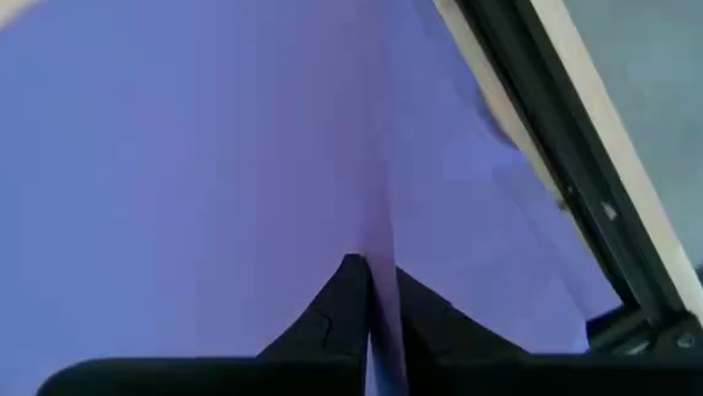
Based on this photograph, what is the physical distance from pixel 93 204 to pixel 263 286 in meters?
0.091

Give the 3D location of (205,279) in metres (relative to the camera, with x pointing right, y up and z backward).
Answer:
(-0.074, -0.041, -0.198)

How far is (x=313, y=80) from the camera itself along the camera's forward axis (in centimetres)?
18.6

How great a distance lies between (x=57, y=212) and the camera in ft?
0.610

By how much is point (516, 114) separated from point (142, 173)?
182mm

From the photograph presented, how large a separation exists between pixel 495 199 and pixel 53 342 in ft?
0.780

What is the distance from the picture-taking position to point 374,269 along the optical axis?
94 millimetres

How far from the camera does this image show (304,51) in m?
0.183

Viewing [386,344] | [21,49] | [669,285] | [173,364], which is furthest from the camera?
[669,285]

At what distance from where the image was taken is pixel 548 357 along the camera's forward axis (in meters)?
0.036

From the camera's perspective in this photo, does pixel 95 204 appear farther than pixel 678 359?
Yes

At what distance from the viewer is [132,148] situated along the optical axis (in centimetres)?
18.4

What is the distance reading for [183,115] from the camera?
18.3 cm

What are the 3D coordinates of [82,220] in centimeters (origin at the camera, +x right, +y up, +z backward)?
(-13.1, -1.1, -18.7)

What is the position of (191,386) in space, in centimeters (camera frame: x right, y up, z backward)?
(-1.4, -1.6, -3.3)

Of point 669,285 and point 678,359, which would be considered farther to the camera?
point 669,285

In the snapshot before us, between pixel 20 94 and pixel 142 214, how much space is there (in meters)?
0.076

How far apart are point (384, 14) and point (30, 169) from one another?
0.182 metres

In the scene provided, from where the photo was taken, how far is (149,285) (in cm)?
19.6

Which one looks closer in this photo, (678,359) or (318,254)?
(678,359)

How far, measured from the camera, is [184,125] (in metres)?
0.184

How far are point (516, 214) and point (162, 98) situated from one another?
18.1 cm

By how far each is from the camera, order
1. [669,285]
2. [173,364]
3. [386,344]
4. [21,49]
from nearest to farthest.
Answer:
[173,364]
[386,344]
[21,49]
[669,285]
